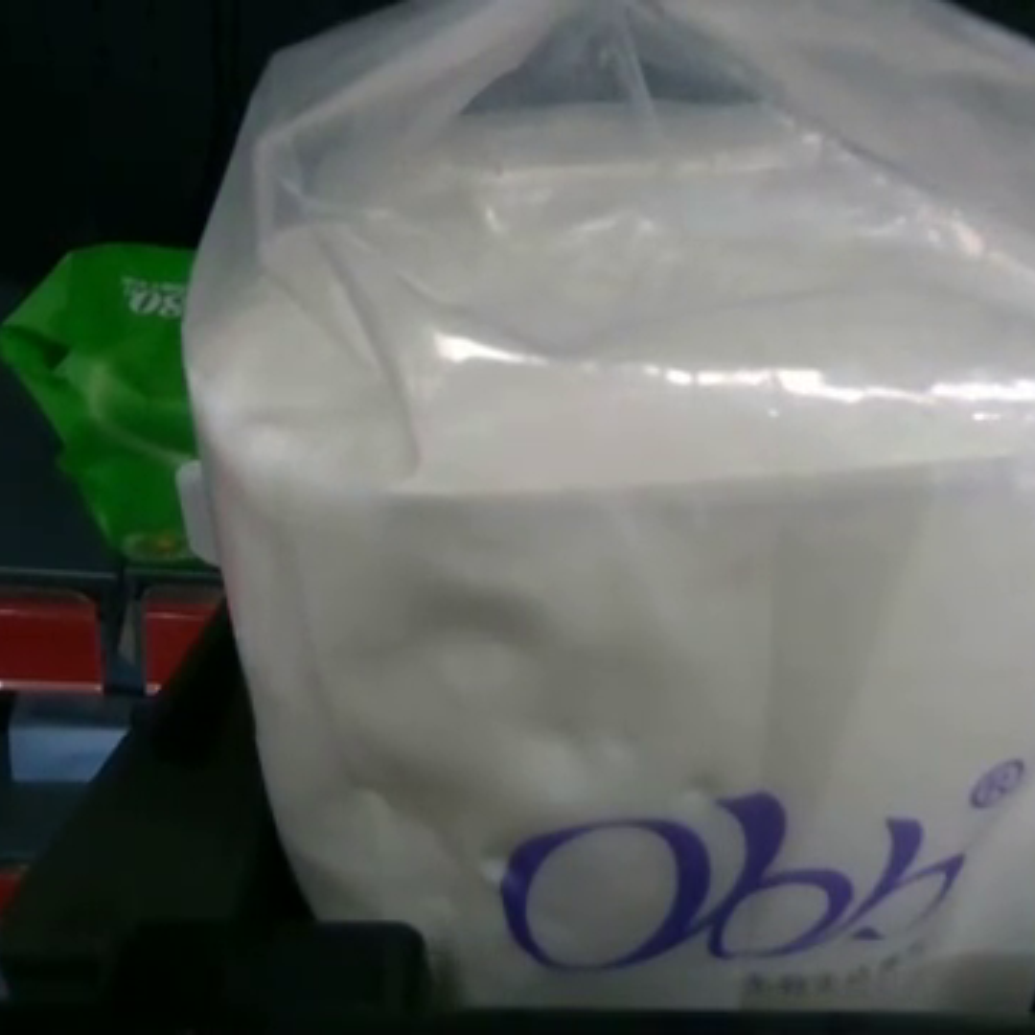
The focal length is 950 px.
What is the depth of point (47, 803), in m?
0.67
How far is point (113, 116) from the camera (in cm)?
45.9
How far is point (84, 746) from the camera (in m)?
0.67
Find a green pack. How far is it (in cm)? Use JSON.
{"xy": [84, 343], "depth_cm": 26.1}
